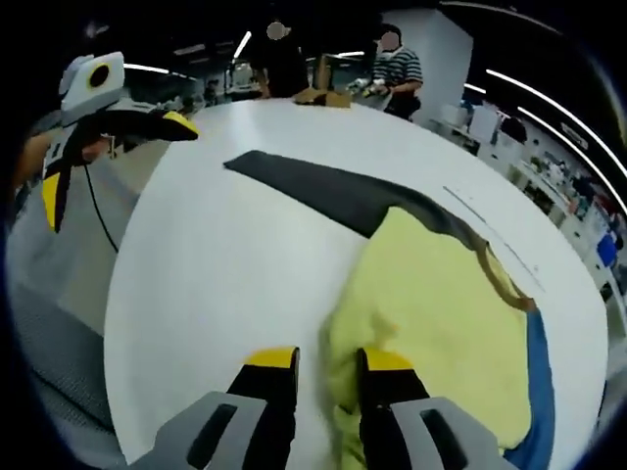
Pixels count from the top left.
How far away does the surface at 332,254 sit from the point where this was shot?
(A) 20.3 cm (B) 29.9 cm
(A) 20.3 cm

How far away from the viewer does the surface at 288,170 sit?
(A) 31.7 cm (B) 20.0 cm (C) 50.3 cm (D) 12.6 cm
(A) 31.7 cm

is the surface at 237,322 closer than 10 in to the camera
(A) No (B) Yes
(B) Yes

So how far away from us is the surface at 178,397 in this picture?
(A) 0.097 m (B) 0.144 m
(A) 0.097 m

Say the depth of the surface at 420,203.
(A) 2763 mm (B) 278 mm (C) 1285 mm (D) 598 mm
(B) 278 mm

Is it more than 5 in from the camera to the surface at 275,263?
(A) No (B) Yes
(B) Yes

